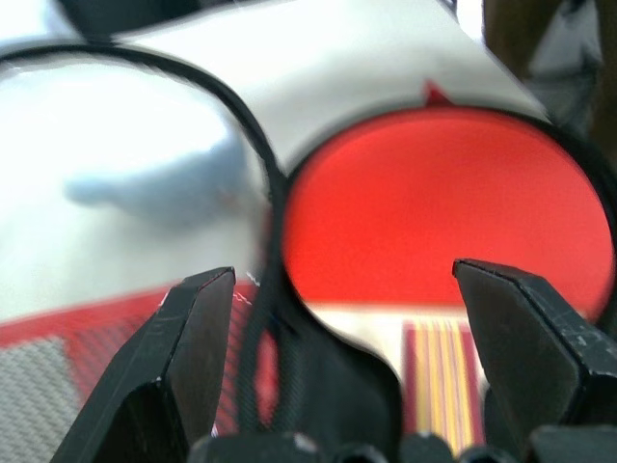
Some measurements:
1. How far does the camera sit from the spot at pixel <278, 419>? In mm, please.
137 mm
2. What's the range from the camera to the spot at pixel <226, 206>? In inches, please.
9 in
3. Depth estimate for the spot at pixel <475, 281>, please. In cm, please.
10 cm
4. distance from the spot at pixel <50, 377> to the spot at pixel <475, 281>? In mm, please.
181 mm
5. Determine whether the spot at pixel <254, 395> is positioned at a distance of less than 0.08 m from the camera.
No
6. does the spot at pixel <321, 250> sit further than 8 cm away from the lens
Yes
